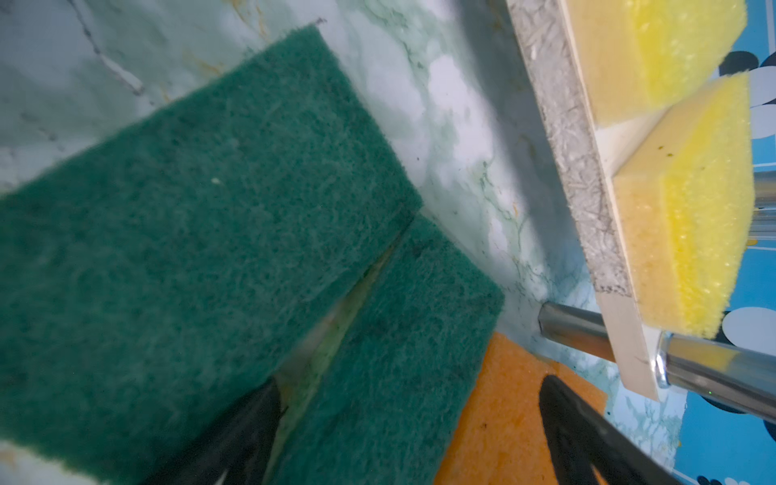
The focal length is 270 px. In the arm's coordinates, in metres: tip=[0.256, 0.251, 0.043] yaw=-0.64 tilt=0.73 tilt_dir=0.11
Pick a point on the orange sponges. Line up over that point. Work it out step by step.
Orange sponges: at (504, 399)
Where the gripper would land: (391, 376)
Gap right in the image ≈ 0.066 m
Gap up in the image ≈ -0.029 m
Image right, in the arm's axes = (cos(yaw), sin(yaw)) = (cos(-0.64), sin(-0.64)) = (0.802, -0.597)
Image up, in the arm's axes = (-sin(yaw), cos(yaw)) = (0.597, 0.802)
Move = gap right × image right + gap up × image up = 0.066 × (0.802, -0.597) + (-0.029) × (0.597, 0.802) = (0.036, -0.063) m
Goal = tip + move = (0.256, 0.251) + (0.036, -0.063) = (0.292, 0.188) m
Distance to move = √(0.036² + (-0.063)²) = 0.073 m
Lined up before moving (within 0.02 m)? 0.073 ≥ 0.02, so no
